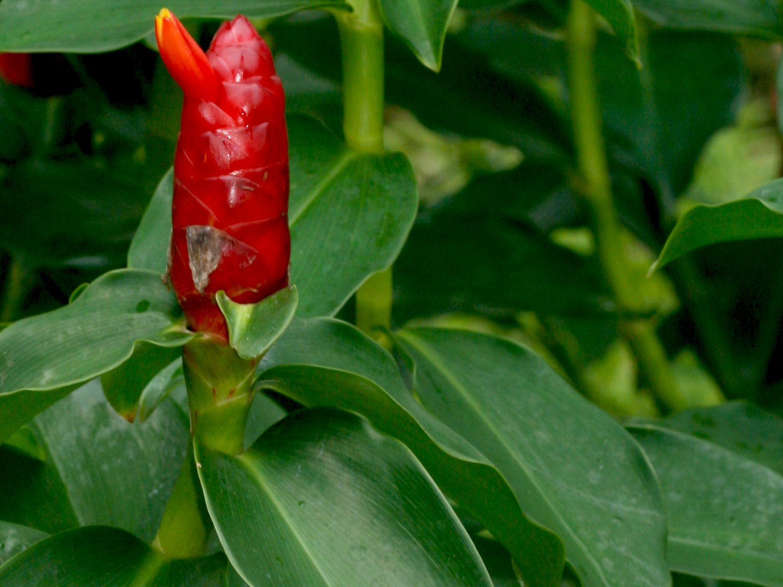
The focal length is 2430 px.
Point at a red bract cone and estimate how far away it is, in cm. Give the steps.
Location: (228, 172)
Endpoints: (224, 26), (228, 336)
Span in pixels = √((228 - 224)² + (336 - 26)²) = 310 px
True span ≈ 7.7 cm
Distance from the camera = focal length × true span / span in pixels = 2430 × 7.7 / 310 = 60.4 cm
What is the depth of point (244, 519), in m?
0.608
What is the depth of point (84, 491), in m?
0.742
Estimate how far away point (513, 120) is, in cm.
114.1
